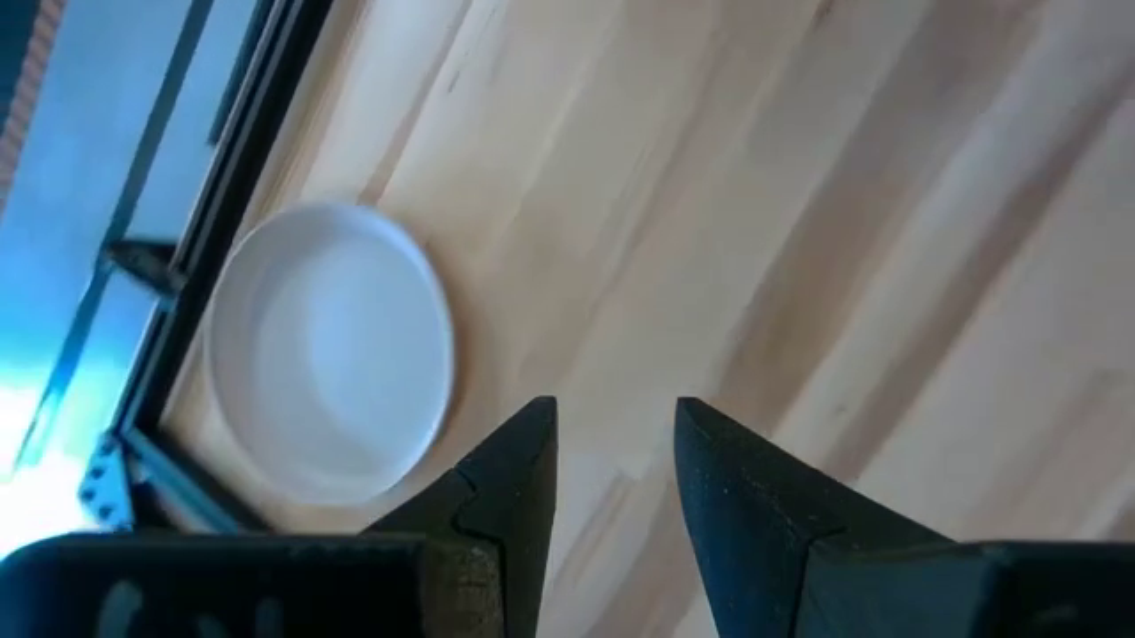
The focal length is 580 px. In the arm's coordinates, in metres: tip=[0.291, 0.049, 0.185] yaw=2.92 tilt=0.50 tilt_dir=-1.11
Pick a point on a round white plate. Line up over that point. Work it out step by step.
Round white plate: at (328, 328)
Going straight down, the gripper lands at: (718, 374)
Offset right in the picture ≈ -0.242 m
Offset up in the picture ≈ 0.027 m
Picture right, in the arm's axes = (cos(yaw), sin(yaw)) = (cos(2.92), sin(2.92)) = (-0.976, 0.220)
Picture up, in the arm's axes = (-sin(yaw), cos(yaw)) = (-0.220, -0.976)
Move = offset right * picture right + offset up * picture up = -0.242 * (-0.976, 0.220) + 0.027 * (-0.220, -0.976) = (0.230, -0.080) m
New position = tip + move = (0.291, 0.049) + (0.230, -0.080) = (0.521, -0.031) m
Distance to move = sqrt(0.230^2 + (-0.080)^2) = 0.244 m
Lined up before moving (within 0.02 m)? 0.244 >= 0.02, so no
